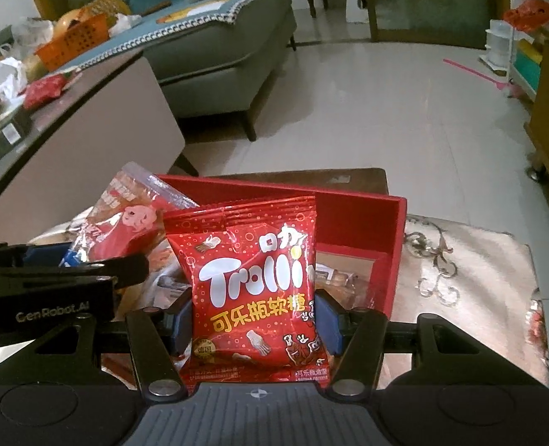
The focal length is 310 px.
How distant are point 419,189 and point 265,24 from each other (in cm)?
64.0

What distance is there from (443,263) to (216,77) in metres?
0.69

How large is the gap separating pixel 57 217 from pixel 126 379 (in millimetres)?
395

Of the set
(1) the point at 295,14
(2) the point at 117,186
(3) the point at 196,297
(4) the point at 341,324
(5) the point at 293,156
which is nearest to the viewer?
(4) the point at 341,324

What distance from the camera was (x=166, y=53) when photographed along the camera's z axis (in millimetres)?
669

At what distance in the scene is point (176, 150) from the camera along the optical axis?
29.14 inches

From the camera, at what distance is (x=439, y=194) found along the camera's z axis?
64.2cm

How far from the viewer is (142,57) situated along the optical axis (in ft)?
1.88

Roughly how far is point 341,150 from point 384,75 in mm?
538

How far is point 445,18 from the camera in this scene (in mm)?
1155

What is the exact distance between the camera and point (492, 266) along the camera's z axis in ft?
0.75

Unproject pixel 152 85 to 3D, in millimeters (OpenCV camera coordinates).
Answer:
(-275, -316, 622)

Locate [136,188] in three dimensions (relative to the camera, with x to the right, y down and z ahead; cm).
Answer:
(-9.5, -2.4, 19.8)

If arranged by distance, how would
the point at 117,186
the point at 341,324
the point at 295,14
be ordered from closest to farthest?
the point at 341,324 < the point at 117,186 < the point at 295,14

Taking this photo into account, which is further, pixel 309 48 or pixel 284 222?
pixel 309 48

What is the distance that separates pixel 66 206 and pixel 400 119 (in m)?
0.89

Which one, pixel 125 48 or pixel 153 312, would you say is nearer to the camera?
pixel 153 312

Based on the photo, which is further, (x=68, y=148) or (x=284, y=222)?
(x=68, y=148)

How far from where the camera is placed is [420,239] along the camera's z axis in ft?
0.88

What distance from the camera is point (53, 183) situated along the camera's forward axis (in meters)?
0.41

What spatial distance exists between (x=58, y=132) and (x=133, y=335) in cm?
49.2

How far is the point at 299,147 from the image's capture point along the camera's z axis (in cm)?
85.5

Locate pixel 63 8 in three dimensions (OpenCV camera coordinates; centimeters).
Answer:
(-154.3, -162.3, 149.3)
